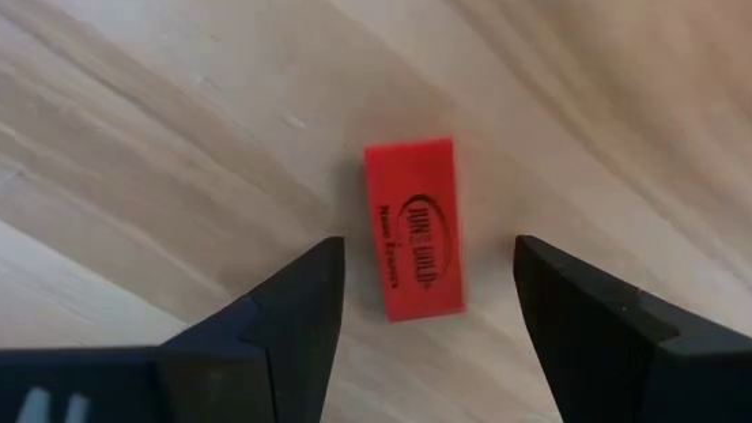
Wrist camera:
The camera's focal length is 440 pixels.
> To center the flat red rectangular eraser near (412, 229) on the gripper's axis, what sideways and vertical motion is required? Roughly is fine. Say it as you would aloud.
left one centimetre, then up one centimetre
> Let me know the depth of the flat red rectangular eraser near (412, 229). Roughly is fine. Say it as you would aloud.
ten centimetres
